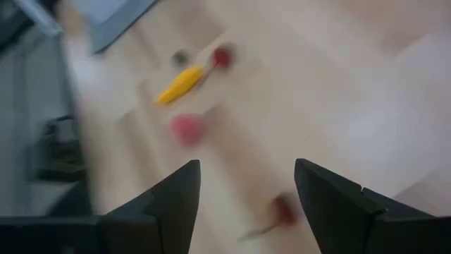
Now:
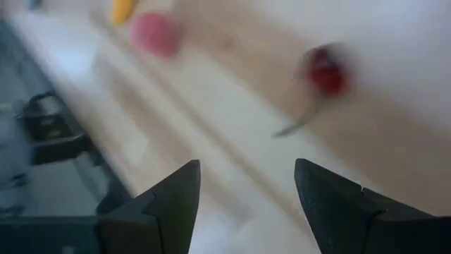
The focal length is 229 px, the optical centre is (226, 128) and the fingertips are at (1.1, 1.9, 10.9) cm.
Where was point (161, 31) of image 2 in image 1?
[190, 130]
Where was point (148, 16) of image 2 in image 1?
[186, 118]
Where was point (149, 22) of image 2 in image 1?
[184, 123]
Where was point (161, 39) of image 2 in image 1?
[189, 135]
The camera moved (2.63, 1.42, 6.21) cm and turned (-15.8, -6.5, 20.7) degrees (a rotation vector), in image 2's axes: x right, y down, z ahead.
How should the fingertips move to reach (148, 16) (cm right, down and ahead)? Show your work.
In image 1: (186, 118)
Lens distortion: small
Corrected for the turn = (186, 118) rotated by (15.8, 6.5, -20.7) degrees = (198, 65)
Shift in x = 198 − 148 = 50 px
Pixels from centre = 198 − 226 = -28 px
Depth = (focal length × move right − pixels from centre × move ahead) ÷ shift = (229 × 2.63 − (-28) × 6.21) ÷ 50 = (602.27 − (-173.88)) ÷ 50 = 776.15 ÷ 50 = 15.5 cm
Right of the camera = (x − centre x) × depth ÷ focal length = (148 − 226) × 15.5 ÷ 229 = -5.3 cm
Down from the camera = (y − centre y) × depth ÷ focal length = (16 − 128) × 15.5 ÷ 229 = -7.6 cm
Offset = (right, down, depth) − fingertips = (-5.3, -7.6, 15.5) − (1.1, 1.9, 10.9) = (-6.4, -9.5, 4.6) cm
Between the fingers? no
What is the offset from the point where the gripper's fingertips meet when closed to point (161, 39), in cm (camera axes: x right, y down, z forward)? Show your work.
In image 1: (189, 135)
Lens distortion: small
Corrected for the turn = (189, 135) rotated by (15.8, 6.5, -20.7) degrees = (208, 81)
Shift in x = 208 − 161 = 47 px
Pixels from centre = 208 − 226 = -18 px
Depth = (focal length × move right − pixels from centre × move ahead) ÷ shift = (229 × 2.63 − (-18) × 6.21) ÷ 47 = (602.27 − (-111.78)) ÷ 47 = 714.05 ÷ 47 = 15.2 cm
Right of the camera = (x − centre x) × depth ÷ focal length = (161 − 226) × 15.2 ÷ 229 = -4.3 cm
Down from the camera = (y − centre y) × depth ÷ focal length = (39 − 128) × 15.2 ÷ 229 = -5.9 cm
Offset = (right, down, depth) − fingertips = (-4.3, -5.9, 15.2) − (1.1, 1.9, 10.9) = (-5.4, -7.8, 4.3) cm
Between the fingers? no
